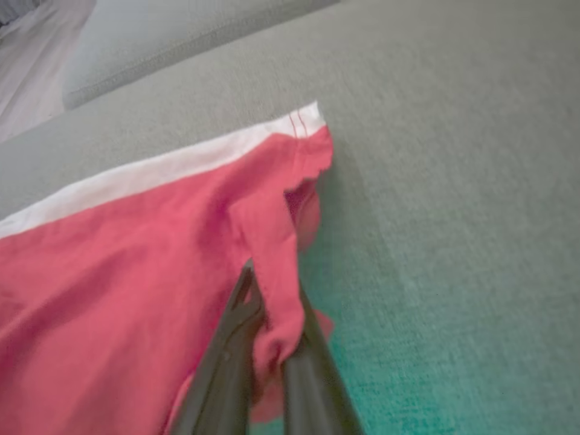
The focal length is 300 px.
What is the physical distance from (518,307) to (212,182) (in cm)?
13.9

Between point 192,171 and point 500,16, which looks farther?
point 500,16

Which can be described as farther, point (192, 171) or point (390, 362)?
point (192, 171)

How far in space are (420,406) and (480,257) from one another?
0.063 metres

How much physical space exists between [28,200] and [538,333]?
12.11 inches

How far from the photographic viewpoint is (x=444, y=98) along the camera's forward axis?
0.578 feet

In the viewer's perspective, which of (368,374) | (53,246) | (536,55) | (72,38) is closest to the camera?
(368,374)

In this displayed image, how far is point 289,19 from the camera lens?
417 mm

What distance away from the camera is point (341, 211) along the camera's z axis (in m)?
0.147

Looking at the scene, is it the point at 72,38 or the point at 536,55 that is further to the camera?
the point at 72,38

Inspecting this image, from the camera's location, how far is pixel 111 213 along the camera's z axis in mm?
159

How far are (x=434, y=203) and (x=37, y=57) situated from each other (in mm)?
2506

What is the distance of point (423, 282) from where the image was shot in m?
0.122

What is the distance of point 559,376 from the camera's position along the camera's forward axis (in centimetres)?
9.8

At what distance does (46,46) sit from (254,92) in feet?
8.075

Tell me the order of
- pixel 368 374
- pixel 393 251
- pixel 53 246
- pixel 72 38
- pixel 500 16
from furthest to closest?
pixel 72 38 > pixel 500 16 > pixel 53 246 > pixel 393 251 > pixel 368 374

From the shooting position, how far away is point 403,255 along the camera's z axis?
130 millimetres

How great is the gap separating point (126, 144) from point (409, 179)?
0.639 feet

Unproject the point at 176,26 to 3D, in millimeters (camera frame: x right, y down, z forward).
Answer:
(-162, -273, 428)

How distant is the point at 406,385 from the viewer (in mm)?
104

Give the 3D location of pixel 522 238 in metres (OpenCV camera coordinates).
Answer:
(0.093, 0.009, 0.125)

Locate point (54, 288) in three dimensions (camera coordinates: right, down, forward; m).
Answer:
(-0.115, 0.034, 0.133)

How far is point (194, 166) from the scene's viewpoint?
0.167m
